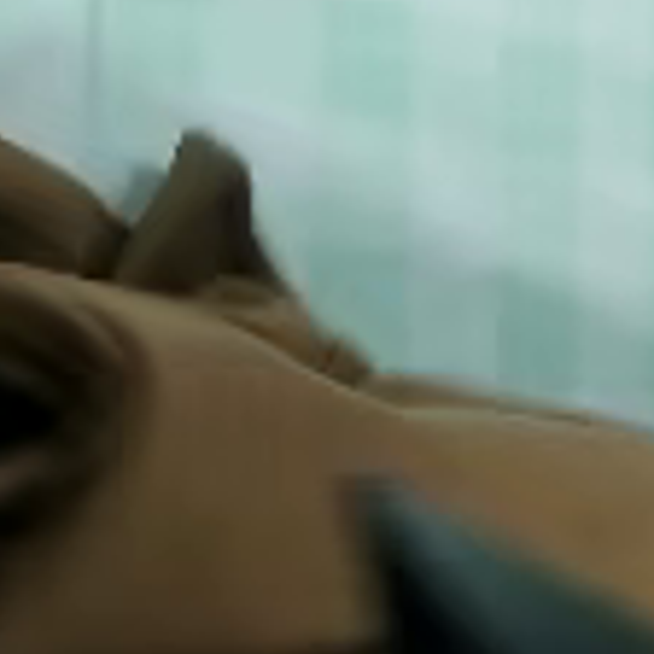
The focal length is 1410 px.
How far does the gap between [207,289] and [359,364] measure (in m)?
0.060

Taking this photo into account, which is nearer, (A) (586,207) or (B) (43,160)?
(B) (43,160)

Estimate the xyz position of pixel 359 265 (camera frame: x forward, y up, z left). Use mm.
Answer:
(425, 18, -9)

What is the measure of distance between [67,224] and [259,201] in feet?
0.223

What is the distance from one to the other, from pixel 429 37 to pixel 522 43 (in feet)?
0.141

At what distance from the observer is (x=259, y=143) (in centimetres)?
40.4

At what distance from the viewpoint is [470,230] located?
45.6 cm

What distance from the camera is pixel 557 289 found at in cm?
48.1

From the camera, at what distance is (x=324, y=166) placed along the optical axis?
1.374ft

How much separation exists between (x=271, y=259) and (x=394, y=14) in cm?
9.4

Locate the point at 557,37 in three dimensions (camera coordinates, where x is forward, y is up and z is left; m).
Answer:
(0.488, 0.099, -0.078)

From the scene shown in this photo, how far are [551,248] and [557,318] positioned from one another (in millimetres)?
24

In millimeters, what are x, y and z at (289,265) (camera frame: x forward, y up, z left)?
(408, 18, 11)

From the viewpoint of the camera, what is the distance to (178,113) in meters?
0.386

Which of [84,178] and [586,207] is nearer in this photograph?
[84,178]

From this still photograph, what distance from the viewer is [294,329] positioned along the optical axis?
39.8cm

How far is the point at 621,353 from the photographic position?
1.639 ft

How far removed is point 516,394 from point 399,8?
0.424ft

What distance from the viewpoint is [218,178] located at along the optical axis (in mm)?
385

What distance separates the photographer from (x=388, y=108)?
437 mm

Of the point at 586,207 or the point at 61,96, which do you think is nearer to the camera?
the point at 61,96
